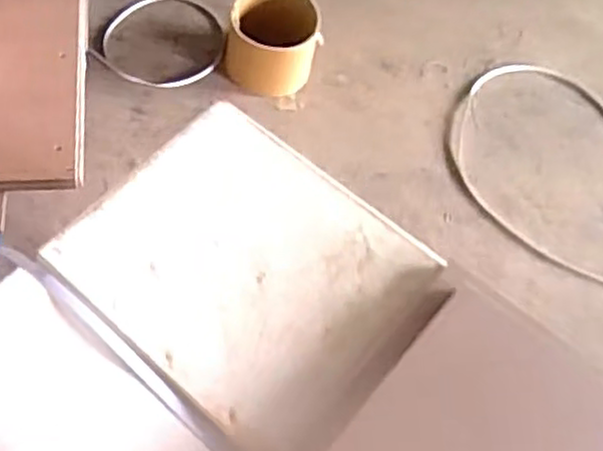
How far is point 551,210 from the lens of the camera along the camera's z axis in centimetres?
180.3

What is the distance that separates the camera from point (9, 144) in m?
1.275

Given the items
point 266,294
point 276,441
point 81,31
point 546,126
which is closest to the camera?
point 276,441

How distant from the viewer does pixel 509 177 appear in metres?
1.840

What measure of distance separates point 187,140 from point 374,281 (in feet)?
0.850

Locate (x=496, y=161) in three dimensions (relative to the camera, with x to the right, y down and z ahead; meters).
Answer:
(0.447, -0.152, 1.858)

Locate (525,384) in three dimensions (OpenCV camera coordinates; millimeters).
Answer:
(212, 153, 786)

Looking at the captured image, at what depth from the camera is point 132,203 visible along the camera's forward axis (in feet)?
2.652

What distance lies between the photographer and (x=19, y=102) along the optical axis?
1.346 m

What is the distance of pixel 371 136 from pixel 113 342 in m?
1.228

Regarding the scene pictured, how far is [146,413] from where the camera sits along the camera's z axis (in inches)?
27.58

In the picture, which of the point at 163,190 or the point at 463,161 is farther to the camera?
the point at 463,161

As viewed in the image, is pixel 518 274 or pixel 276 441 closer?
pixel 276 441

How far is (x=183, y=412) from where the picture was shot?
2.345 feet

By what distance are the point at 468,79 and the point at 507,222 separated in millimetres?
408

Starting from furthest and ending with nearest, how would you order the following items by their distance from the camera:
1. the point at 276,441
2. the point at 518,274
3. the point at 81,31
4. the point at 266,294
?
the point at 518,274
the point at 81,31
the point at 266,294
the point at 276,441

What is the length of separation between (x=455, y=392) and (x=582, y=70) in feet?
5.291

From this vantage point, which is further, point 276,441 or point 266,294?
point 266,294

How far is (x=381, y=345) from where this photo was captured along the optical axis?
0.780m

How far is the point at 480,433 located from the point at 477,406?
2.6 cm

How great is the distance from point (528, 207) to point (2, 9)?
1.234m

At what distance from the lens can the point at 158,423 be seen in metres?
0.698

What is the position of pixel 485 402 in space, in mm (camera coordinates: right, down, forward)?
(176, 173, 791)
